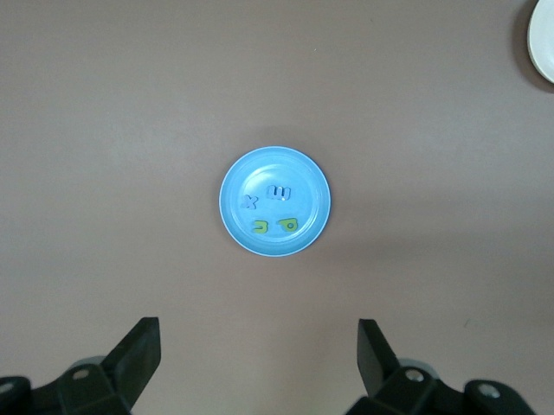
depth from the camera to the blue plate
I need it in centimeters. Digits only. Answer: 61.8
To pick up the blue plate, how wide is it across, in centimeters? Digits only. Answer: 19.8
